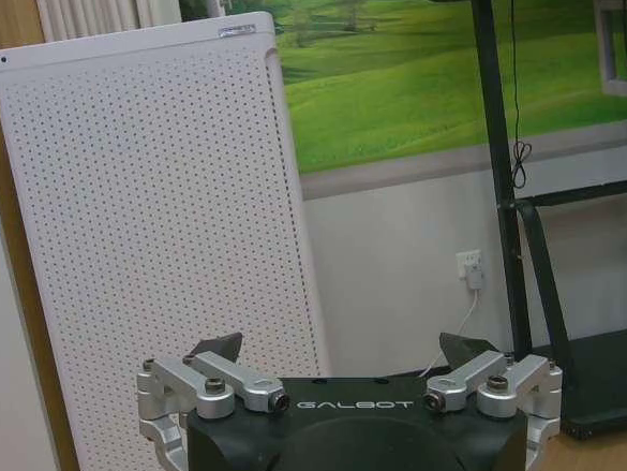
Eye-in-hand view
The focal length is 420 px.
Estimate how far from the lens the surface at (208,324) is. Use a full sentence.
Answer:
The surface at (208,324) lies at roughly 85.0 centimetres from the camera.
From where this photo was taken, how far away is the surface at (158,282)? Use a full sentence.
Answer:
Measured from the camera, the surface at (158,282) is 84.4 centimetres away.
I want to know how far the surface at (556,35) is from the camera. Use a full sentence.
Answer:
The range from the camera to the surface at (556,35) is 133.8 centimetres.
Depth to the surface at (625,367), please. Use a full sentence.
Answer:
In camera coordinates, the surface at (625,367) has a depth of 114.3 centimetres.
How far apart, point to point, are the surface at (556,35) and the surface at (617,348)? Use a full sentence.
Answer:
The surface at (556,35) and the surface at (617,348) sit about 99.8 centimetres from each other.
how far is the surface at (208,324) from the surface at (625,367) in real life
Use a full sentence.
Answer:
The straight-line distance between the surface at (625,367) and the surface at (208,324) is 113.5 centimetres.
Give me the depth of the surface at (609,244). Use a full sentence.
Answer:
From where the picture was taken, the surface at (609,244) is about 139.1 centimetres away.
